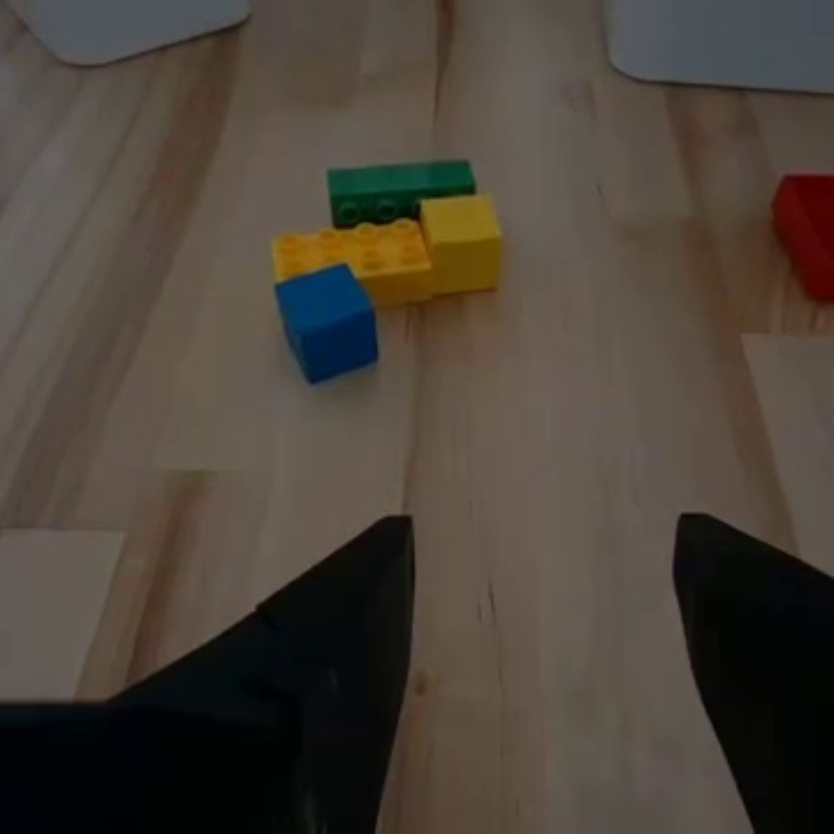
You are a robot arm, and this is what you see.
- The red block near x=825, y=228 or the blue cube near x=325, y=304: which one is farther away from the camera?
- The red block.
